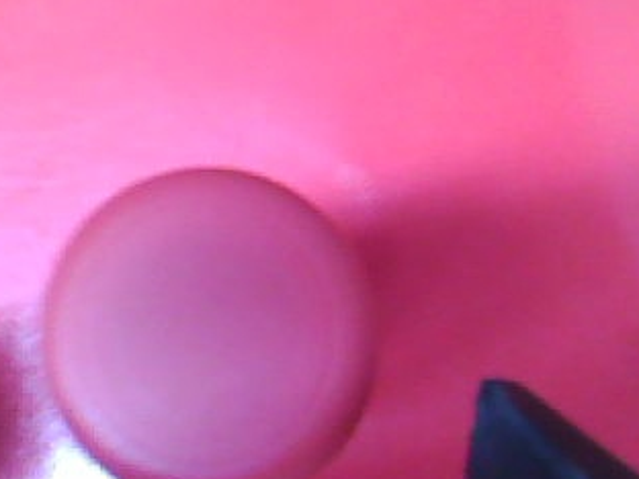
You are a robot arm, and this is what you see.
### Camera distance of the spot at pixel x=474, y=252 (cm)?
18.7 centimetres

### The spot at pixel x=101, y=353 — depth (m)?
0.108 metres

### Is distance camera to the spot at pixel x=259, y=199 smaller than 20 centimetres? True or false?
true

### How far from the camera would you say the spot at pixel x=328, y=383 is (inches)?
4.2 inches

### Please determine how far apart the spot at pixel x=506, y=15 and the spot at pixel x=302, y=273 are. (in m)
0.103 metres

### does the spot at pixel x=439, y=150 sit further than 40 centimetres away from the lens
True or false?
false

